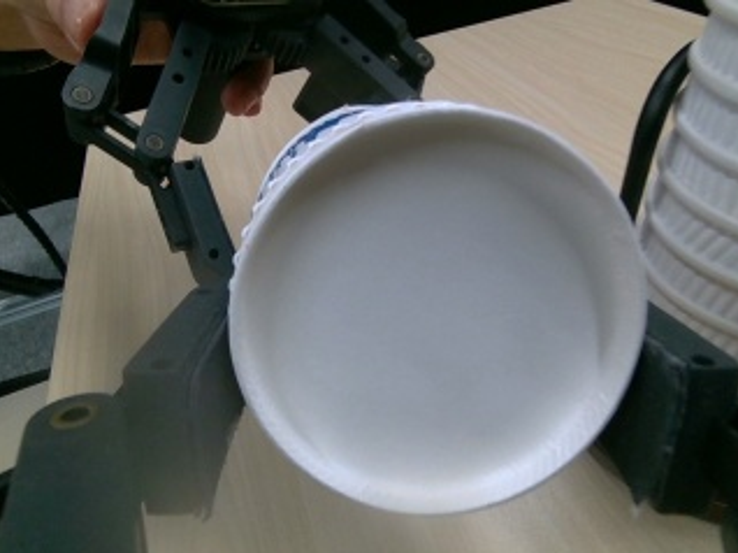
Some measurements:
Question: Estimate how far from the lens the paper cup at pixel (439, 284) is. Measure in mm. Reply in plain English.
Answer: Measured from the camera, the paper cup at pixel (439, 284) is 76 mm away.

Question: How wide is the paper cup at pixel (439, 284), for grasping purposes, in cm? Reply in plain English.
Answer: Width-wise, the paper cup at pixel (439, 284) comes in at 6.1 cm.

